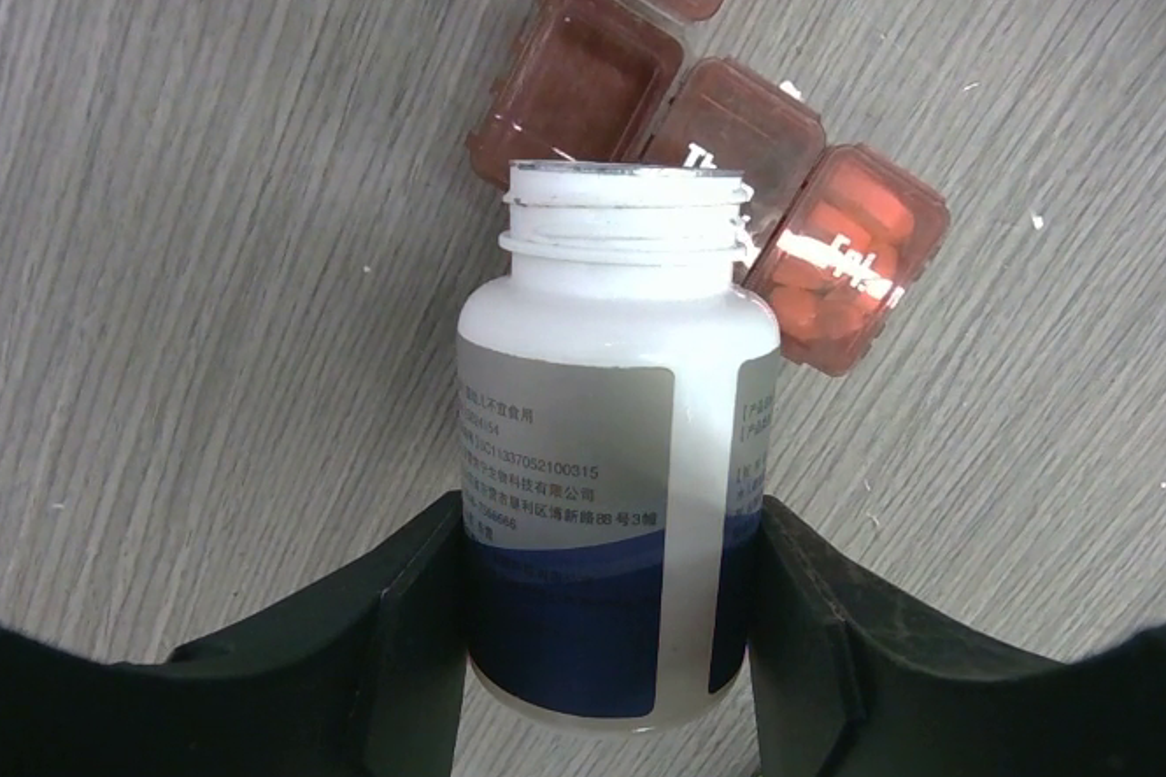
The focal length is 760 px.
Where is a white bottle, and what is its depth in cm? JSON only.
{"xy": [616, 341], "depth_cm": 9.8}
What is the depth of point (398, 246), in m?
0.16
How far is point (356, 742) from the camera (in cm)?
7.8
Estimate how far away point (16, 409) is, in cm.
17.1
